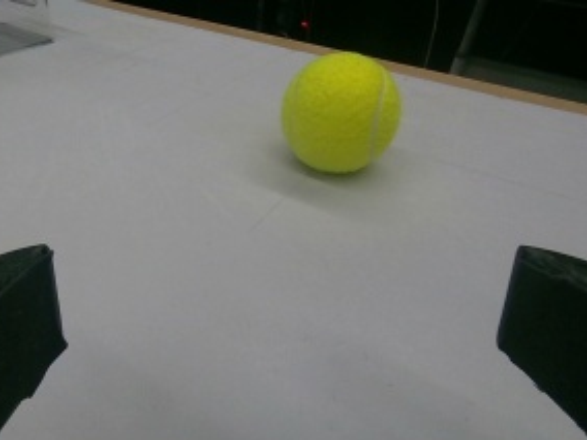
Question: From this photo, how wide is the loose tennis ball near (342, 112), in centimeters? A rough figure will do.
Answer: 6 cm

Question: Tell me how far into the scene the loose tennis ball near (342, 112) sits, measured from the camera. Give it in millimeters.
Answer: 226 mm

